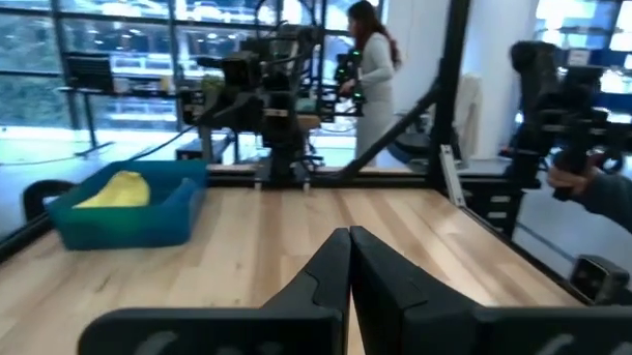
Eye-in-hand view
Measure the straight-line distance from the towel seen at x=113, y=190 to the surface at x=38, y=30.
4.09 metres.
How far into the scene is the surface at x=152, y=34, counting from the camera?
3.55 metres.
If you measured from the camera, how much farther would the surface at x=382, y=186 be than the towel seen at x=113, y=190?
0.26 metres.
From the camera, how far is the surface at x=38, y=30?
3.41 metres.
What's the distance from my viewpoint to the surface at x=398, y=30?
3.50 metres.
